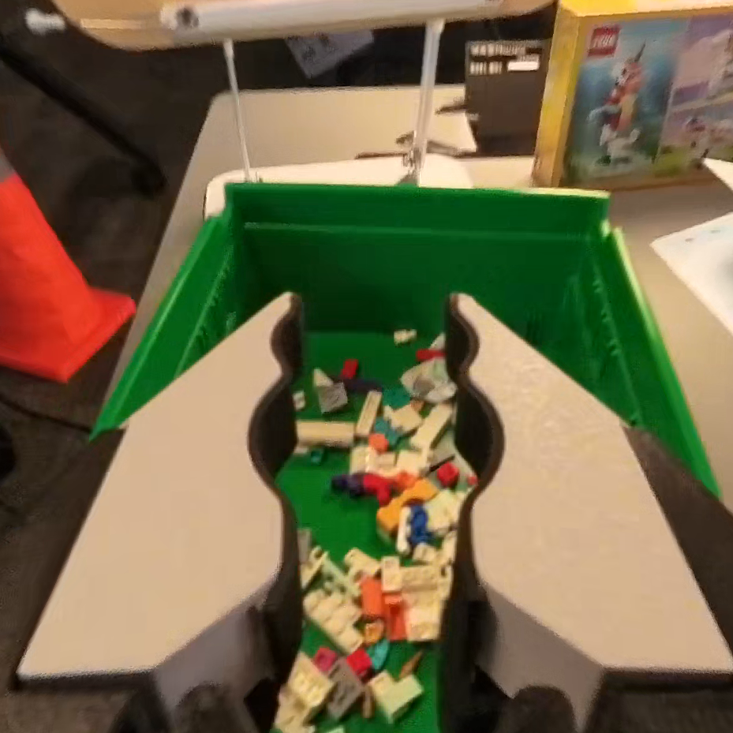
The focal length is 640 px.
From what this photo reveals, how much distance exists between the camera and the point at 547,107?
513 mm

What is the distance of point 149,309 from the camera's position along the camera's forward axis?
44.8 cm

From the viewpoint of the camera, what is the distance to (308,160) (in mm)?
593

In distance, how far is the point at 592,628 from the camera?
2.62 inches

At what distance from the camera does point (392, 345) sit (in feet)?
1.32

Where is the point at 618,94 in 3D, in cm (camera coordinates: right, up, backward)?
(19.3, 20.9, -48.3)

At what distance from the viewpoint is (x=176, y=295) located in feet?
0.94

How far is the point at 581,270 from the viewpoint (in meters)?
0.36

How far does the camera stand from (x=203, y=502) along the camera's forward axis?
0.08 metres

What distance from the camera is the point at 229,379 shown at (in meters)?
0.10
